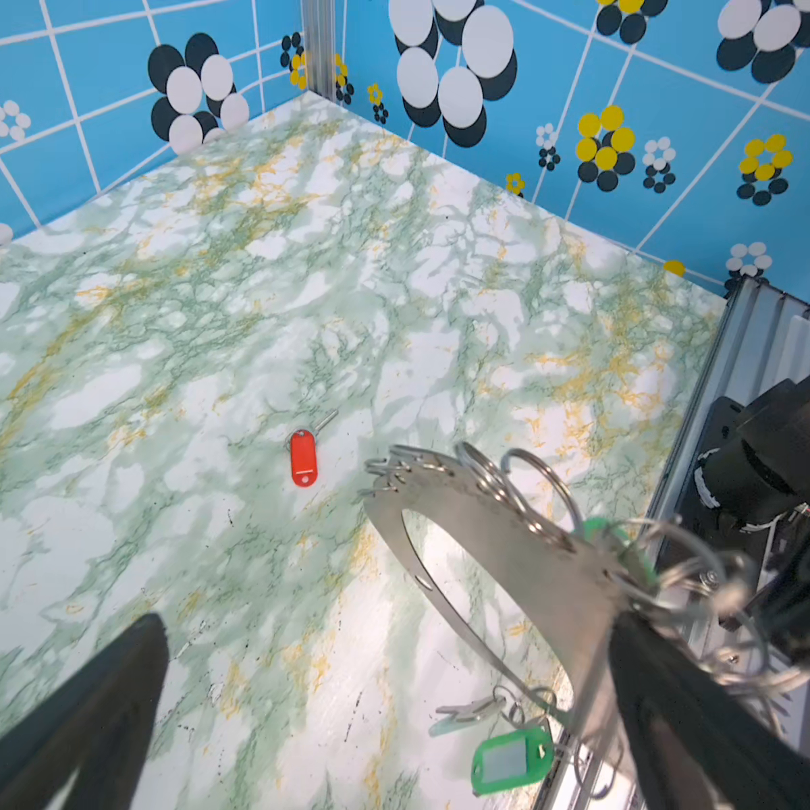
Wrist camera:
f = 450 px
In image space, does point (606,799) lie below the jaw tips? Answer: yes
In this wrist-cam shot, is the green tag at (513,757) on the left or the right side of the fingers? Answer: right
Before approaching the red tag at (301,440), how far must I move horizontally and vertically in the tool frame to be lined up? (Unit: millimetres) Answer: left: 70 mm and down: 141 mm
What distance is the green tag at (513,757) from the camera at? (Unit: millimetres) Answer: 297 mm
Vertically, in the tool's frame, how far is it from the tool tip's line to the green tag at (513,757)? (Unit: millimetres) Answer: down: 255 mm
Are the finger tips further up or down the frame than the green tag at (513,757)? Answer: up
